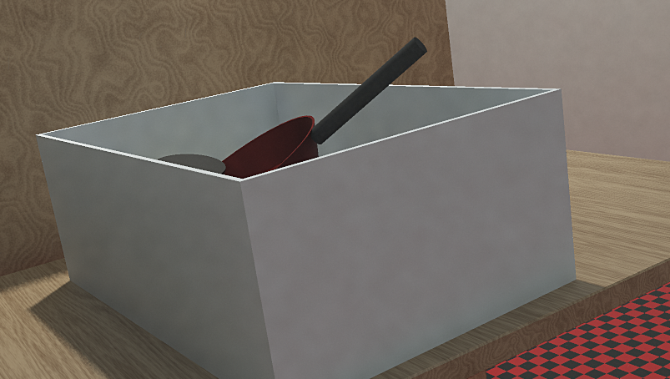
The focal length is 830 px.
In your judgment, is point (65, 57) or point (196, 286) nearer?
point (196, 286)

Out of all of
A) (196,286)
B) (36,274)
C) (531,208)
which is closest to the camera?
(196,286)

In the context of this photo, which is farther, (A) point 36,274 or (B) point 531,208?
(A) point 36,274

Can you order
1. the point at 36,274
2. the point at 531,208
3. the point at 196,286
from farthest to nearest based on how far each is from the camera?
the point at 36,274
the point at 531,208
the point at 196,286

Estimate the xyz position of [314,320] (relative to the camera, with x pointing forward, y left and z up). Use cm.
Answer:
(73.8, 1.9, -11.7)

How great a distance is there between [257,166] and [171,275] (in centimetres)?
31.0

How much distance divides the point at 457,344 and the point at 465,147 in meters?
0.197

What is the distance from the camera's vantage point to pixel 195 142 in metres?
1.301

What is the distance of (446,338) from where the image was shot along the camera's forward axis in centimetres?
83.7

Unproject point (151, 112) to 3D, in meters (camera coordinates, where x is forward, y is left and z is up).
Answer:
(1.253, 0.279, 0.117)

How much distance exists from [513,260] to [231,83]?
0.788 metres

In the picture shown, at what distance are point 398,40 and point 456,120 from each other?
0.925m

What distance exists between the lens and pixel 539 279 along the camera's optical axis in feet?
2.980

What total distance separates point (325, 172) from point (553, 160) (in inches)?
11.82

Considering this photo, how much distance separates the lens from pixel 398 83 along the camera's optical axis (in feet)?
5.635

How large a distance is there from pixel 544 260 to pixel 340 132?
17.11 inches

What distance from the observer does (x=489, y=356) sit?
82.8cm

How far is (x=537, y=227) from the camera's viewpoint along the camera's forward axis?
0.897 metres

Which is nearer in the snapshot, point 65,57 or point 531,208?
point 531,208

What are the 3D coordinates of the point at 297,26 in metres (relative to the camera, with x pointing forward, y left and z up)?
(1.573, 0.072, 0.311)

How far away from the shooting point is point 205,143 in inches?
51.62

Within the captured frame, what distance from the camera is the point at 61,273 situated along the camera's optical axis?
1256mm

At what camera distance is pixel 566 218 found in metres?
0.923
